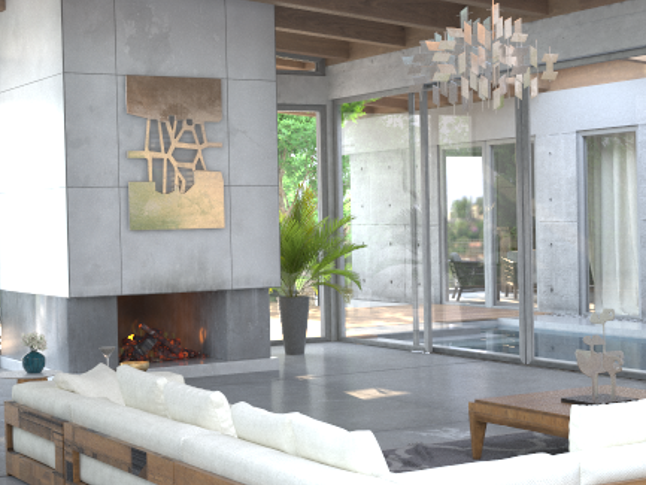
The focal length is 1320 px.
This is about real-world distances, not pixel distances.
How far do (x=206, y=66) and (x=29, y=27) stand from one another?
1.65 metres

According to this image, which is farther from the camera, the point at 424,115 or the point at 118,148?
the point at 424,115

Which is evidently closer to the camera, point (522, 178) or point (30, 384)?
point (30, 384)

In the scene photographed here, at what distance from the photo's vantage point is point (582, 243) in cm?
1154

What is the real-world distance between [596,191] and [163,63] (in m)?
3.94

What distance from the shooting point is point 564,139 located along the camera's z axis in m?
11.7

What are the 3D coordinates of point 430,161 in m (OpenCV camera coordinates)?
(1.10, -0.82, 13.51)

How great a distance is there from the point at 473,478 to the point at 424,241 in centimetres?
905

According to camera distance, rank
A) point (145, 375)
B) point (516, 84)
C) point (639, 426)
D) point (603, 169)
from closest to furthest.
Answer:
point (639, 426)
point (145, 375)
point (516, 84)
point (603, 169)

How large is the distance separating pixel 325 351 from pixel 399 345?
775 mm

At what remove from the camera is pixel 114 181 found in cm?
1148

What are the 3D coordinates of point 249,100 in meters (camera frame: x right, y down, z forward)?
(-0.67, -1.30, 12.14)

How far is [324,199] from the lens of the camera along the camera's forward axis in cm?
1498

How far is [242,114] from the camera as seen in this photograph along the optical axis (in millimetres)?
12101

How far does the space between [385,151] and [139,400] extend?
815 cm

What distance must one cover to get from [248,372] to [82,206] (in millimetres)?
2183

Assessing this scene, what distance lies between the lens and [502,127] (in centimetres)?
1247

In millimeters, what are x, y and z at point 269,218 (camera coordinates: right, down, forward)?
(-496, -220, 12238)

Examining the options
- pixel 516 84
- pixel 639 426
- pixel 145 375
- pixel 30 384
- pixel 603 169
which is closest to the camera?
pixel 639 426

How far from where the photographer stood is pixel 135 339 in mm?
12336

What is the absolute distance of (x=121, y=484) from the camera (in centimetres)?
593

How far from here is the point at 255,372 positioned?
12.1 m

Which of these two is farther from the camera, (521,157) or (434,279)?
(434,279)
